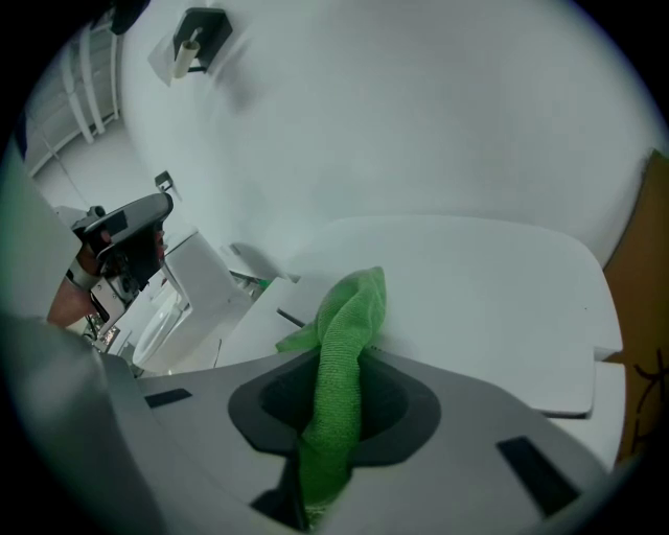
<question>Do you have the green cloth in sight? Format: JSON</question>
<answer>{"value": true}</answer>
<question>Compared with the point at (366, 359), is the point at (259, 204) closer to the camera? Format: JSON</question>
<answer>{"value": false}</answer>
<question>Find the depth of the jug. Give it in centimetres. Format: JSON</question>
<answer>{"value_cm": null}</answer>
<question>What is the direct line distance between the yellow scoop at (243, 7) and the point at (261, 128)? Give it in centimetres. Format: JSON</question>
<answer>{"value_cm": null}</answer>
